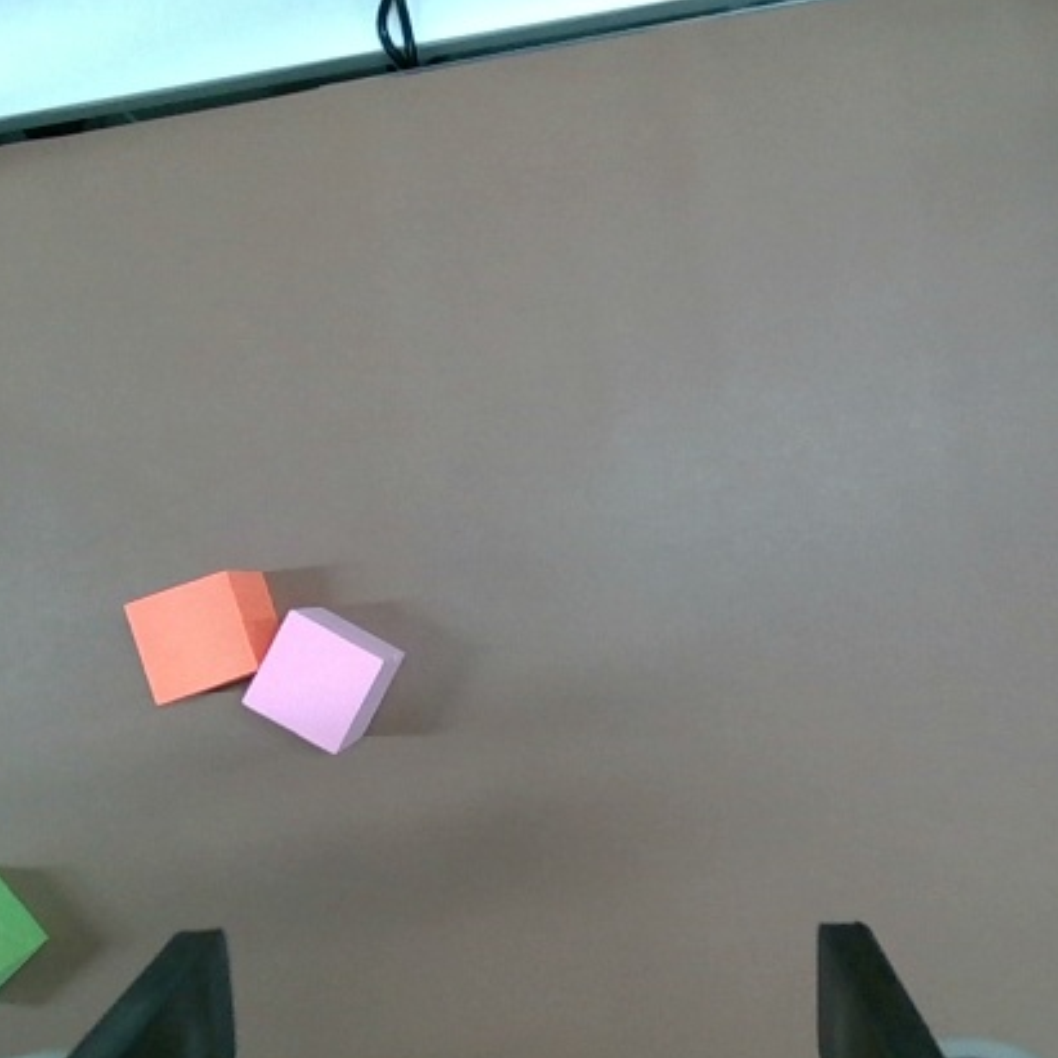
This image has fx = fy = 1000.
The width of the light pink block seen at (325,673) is 6.7 centimetres.
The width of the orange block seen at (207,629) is 7.6 centimetres.
